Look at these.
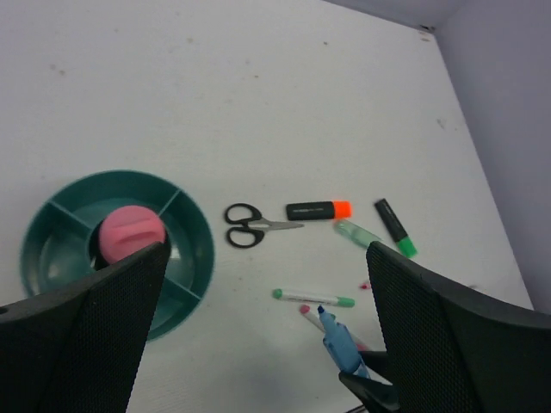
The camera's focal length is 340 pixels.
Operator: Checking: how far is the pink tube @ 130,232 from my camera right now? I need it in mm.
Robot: It's roughly 220mm from the lens.
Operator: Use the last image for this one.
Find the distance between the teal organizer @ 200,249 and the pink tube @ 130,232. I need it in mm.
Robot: Somewhere around 130mm.
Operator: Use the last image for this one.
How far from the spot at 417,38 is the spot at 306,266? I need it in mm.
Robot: I'd say 650mm.
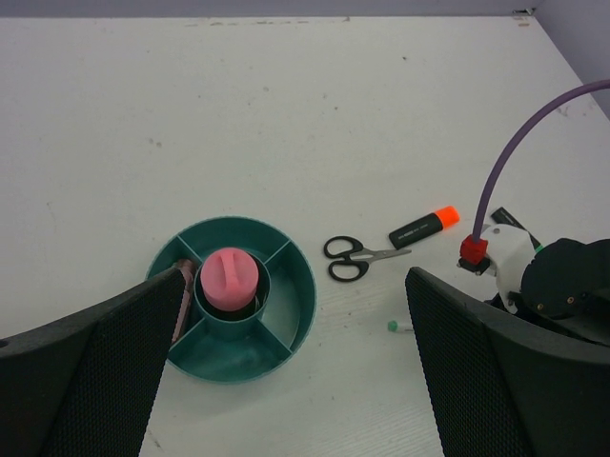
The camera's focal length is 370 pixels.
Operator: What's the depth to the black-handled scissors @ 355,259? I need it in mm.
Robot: Roughly 462mm from the viewpoint.
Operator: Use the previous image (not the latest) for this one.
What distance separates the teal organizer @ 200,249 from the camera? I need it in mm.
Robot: That's 346mm.
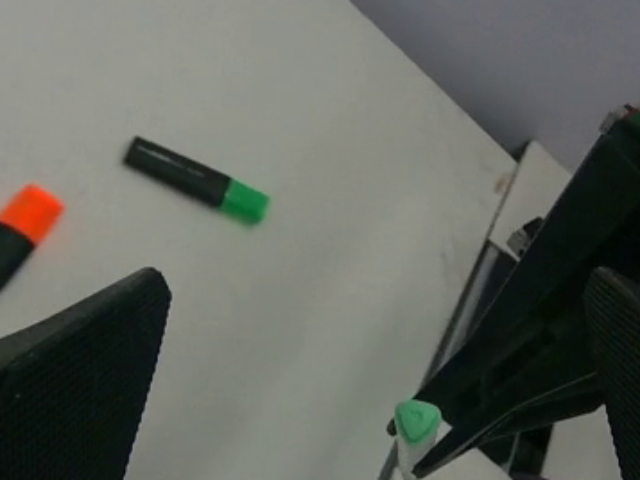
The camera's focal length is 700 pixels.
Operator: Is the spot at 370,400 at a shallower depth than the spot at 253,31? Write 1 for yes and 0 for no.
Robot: 1
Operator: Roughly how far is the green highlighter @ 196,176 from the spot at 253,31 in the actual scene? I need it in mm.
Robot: It's about 196mm.
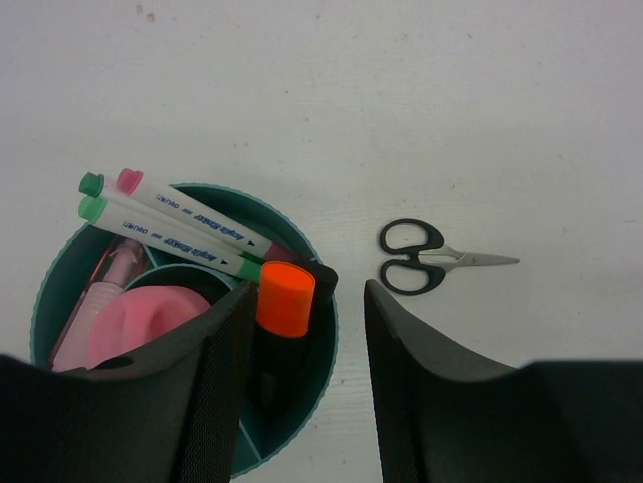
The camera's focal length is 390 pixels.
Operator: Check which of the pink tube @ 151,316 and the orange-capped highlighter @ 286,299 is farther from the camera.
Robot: The orange-capped highlighter, by depth.
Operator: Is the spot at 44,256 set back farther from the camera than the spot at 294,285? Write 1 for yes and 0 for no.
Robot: 1
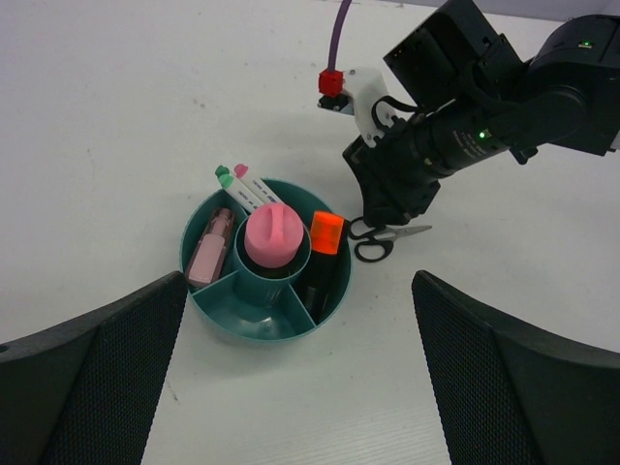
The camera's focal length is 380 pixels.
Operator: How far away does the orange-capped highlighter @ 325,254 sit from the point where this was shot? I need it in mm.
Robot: Approximately 326mm.
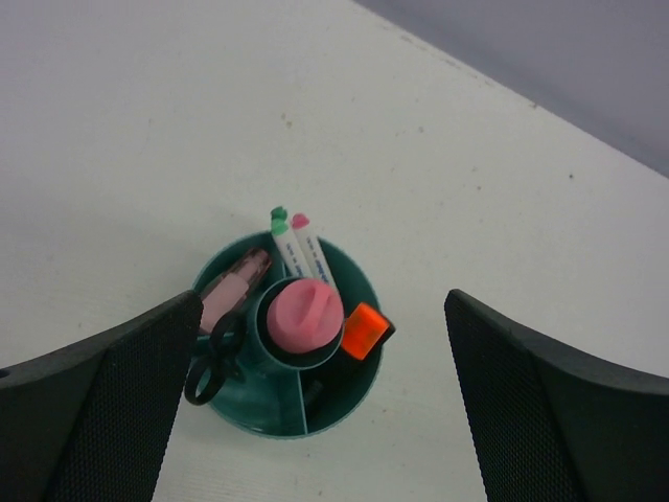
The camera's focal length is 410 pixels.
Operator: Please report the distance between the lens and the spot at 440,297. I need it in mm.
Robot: The depth is 460mm.
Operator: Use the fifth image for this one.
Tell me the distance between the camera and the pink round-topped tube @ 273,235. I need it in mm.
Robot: It's 260mm away.
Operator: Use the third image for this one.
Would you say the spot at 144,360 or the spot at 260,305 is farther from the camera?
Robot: The more distant is the spot at 260,305.
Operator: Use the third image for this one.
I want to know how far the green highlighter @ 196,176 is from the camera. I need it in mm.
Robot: Somewhere near 504mm.
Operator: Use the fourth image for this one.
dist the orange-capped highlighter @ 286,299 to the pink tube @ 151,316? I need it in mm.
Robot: roughly 62mm
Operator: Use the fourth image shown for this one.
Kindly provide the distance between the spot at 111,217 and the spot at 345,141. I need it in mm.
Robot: I get 192mm.
